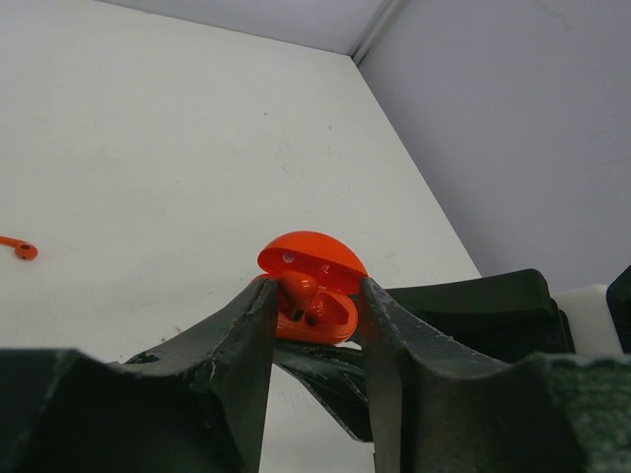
1. Guess the length of the lid at (314, 253). Roughly is fine.
My estimate is 0.04m.
2. Jaw opening for the lid at (314, 253)? Roughly is fine.
My estimate is 0.02m.
3. Depth estimate for the red earbud at (25, 250), please. Roughly is fine.
Close to 0.31m.
